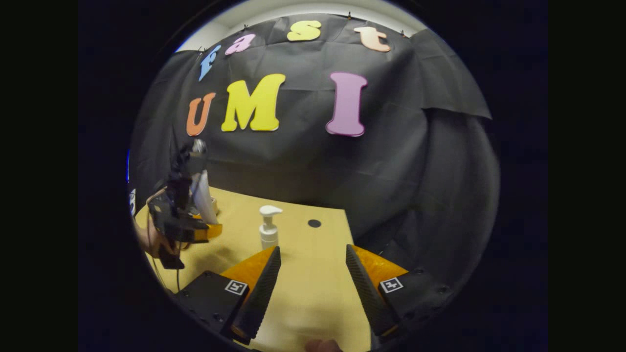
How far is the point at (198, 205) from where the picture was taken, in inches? 9.4 inches.
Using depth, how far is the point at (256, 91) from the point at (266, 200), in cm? 64.5 centimetres.
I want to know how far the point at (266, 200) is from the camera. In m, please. 0.755 metres.
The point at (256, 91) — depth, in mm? 604 millimetres.
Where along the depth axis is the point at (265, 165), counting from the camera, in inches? 28.3 inches.
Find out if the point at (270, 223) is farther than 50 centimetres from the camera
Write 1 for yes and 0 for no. 0
